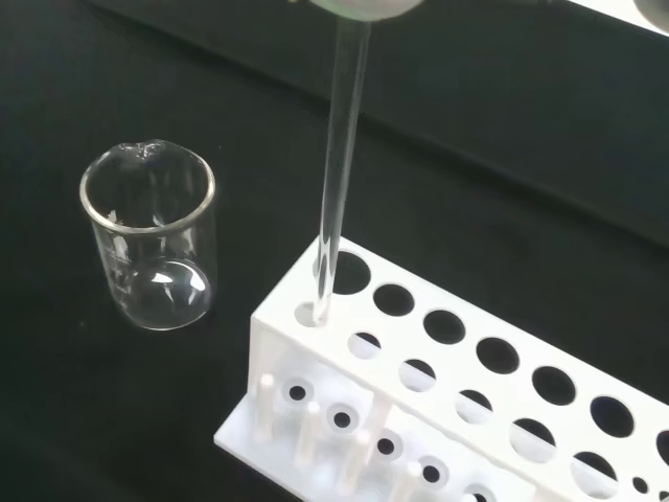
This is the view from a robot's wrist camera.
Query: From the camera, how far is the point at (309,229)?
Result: 46.9 centimetres
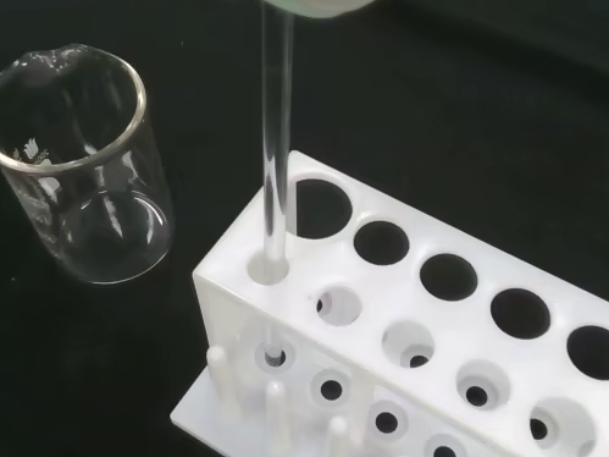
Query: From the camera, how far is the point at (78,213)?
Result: 32.7 centimetres
